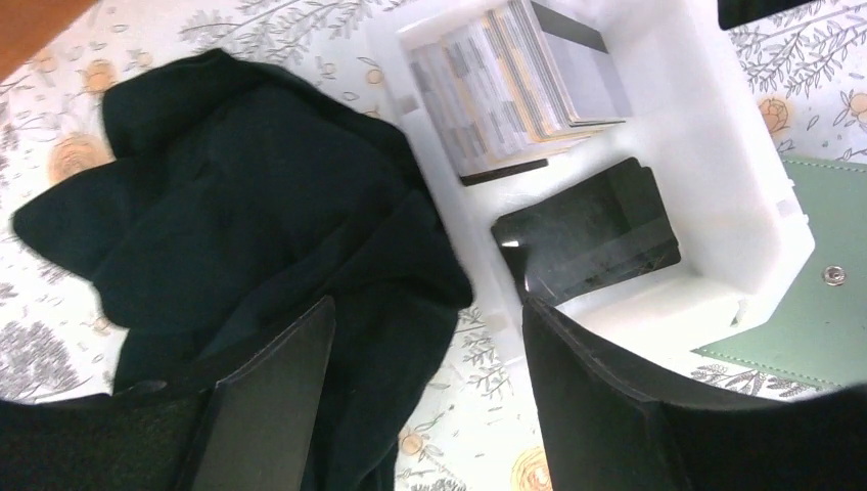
Query: If you stood in front of the camera looking at it, would the crumpled black cloth at pixel column 256, row 226 be on your right?
Result: Yes.
Query: Someone who gets it right says the black card at pixel column 587, row 230 is on which side of the gripper in the camera view, right or left?
Result: Right.
